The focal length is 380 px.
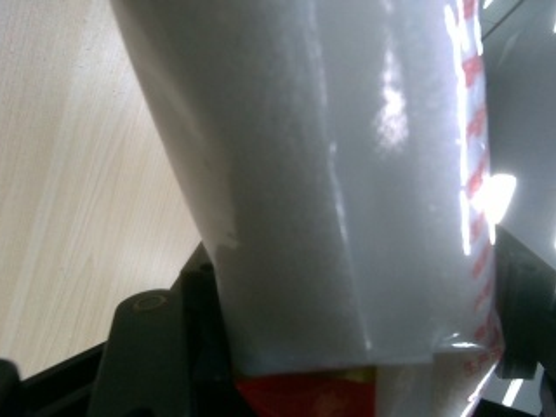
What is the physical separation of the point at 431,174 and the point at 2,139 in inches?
5.88

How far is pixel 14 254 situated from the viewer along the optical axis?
167mm

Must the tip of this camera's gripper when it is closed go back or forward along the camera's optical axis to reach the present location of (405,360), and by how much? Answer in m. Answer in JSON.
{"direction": "back", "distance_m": 0.041}

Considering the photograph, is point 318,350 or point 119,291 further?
point 119,291

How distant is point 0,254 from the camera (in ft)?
0.525

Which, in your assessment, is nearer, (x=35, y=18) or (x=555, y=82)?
(x=35, y=18)

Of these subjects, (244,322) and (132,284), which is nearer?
(244,322)

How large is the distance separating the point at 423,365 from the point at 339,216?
1.34 inches

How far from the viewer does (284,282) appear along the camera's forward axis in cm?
6.7

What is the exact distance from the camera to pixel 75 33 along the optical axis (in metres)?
0.160

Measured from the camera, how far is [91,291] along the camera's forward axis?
0.234 m

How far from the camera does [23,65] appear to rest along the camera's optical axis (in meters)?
0.142

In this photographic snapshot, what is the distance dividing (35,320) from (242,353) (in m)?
0.164

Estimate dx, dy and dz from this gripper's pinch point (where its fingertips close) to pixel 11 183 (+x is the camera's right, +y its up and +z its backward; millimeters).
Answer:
(-121, 16, -42)

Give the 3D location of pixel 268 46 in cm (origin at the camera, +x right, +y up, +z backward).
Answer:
(-0.1, 2.2, -5.2)

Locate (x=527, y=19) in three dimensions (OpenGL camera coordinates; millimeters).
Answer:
(2010, 1525, -2843)

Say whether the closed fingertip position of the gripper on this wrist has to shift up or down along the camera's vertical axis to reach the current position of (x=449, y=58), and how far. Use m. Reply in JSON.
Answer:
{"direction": "up", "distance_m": 0.029}

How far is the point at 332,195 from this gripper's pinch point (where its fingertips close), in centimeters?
5.2

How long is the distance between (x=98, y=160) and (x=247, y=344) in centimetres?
16.1

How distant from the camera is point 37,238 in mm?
177

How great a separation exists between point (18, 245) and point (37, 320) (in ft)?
0.159

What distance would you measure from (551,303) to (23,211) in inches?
7.22

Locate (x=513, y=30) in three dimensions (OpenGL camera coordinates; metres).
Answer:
(1.916, 1.454, -2.882)

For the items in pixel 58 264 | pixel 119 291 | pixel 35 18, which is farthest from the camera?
pixel 119 291

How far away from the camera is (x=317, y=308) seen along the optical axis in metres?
0.068

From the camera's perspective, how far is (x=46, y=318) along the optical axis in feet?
0.660

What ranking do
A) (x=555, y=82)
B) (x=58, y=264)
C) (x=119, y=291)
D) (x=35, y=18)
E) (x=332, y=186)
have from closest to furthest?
(x=332, y=186) → (x=35, y=18) → (x=58, y=264) → (x=119, y=291) → (x=555, y=82)
